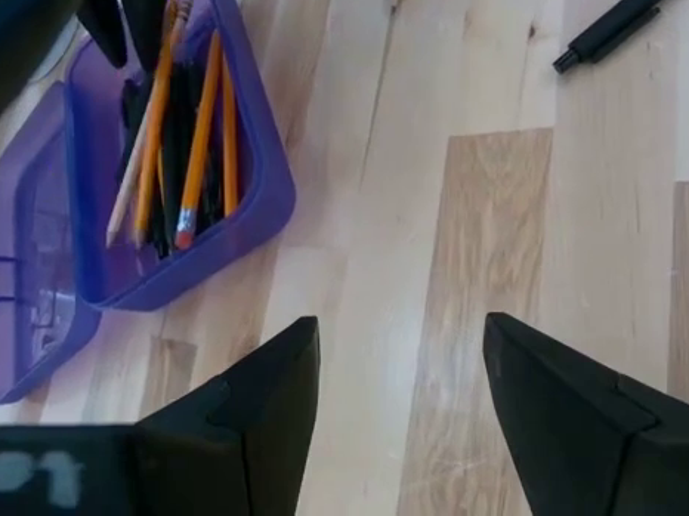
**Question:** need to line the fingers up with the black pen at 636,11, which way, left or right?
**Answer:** right

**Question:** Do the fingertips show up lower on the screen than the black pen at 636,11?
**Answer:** yes

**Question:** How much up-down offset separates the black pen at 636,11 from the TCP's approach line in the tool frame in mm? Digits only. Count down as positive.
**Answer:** -82

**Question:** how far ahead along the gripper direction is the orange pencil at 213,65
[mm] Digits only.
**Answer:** 224

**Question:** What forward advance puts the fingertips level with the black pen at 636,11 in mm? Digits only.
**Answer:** 117

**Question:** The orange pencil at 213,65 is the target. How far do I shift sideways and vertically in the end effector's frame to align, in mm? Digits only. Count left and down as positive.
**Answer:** (104, -64)

